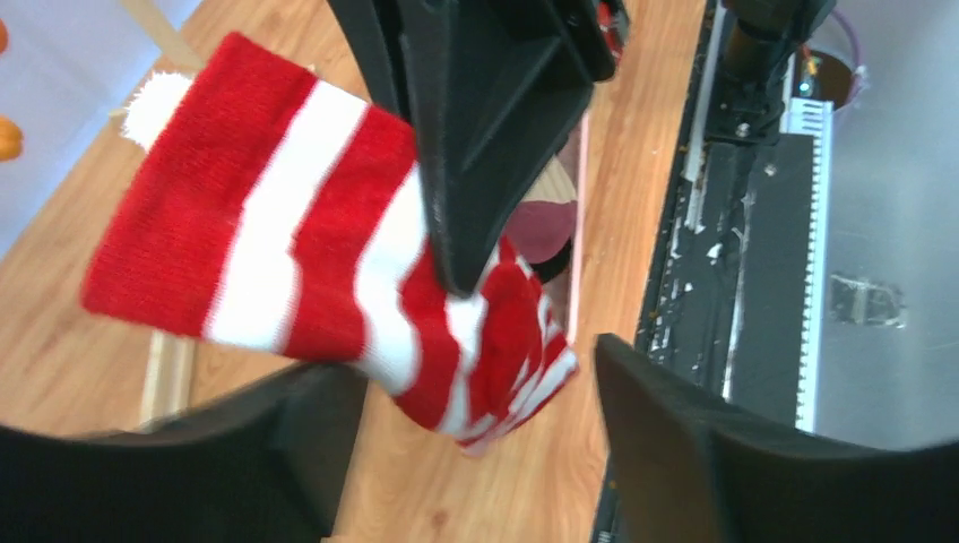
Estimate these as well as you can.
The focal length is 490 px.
the sock located at (265, 253) left or right of hand:
left
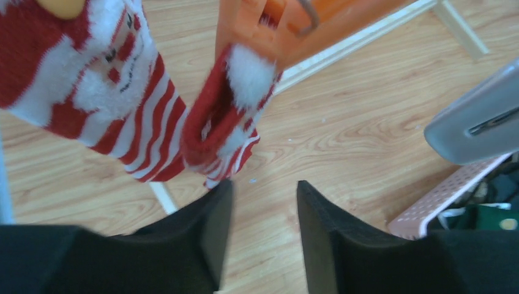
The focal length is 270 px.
the pink slotted basket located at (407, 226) left or right of hand:
right
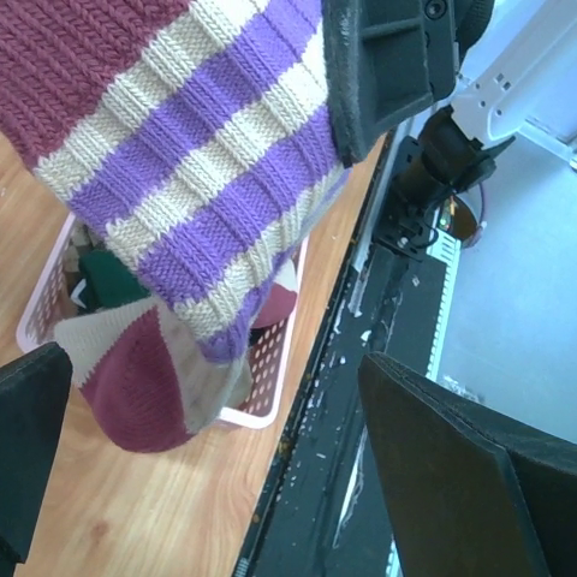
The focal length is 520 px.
the pink slotted basket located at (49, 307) left or right of hand:
left
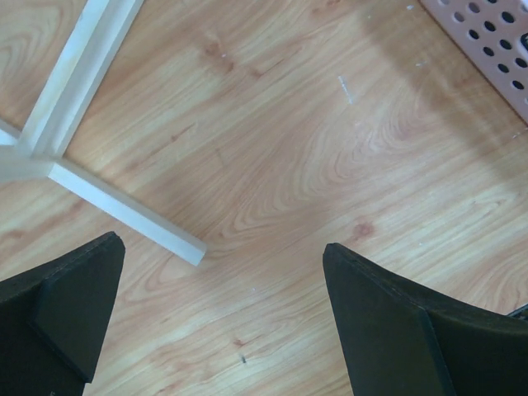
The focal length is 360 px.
the pink slotted basket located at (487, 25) left or right of hand:
right
